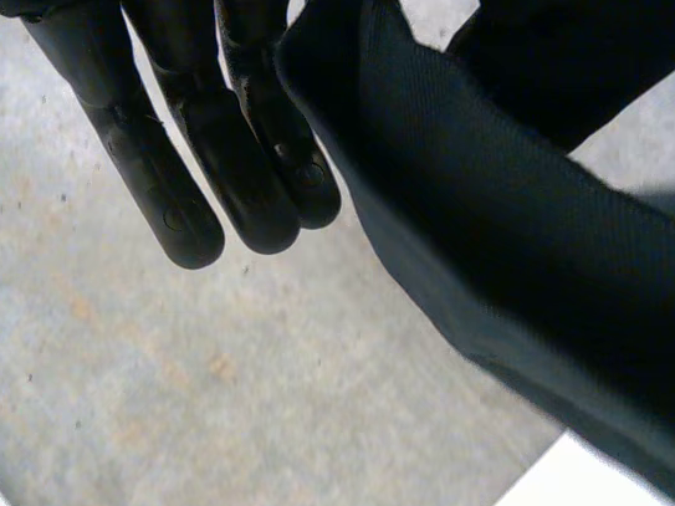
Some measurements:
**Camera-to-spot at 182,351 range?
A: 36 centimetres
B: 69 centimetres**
B: 69 centimetres

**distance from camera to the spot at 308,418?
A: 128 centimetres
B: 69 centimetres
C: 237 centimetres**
B: 69 centimetres

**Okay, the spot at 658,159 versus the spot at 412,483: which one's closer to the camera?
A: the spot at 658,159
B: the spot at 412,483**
B: the spot at 412,483

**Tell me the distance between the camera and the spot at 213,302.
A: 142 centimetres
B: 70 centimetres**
B: 70 centimetres

